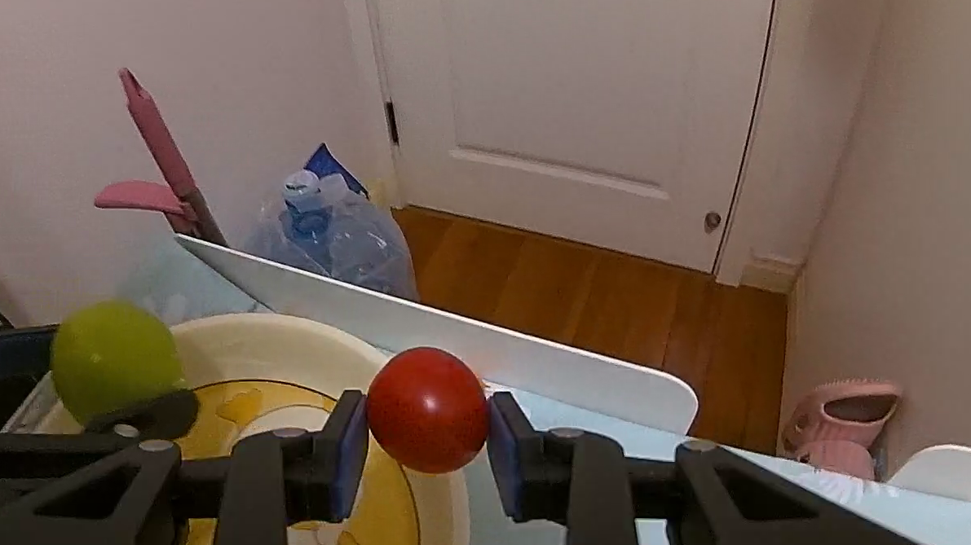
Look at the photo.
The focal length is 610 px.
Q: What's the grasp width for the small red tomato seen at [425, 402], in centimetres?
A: approximately 2.9 centimeters
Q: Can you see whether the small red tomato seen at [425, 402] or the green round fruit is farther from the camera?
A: the green round fruit
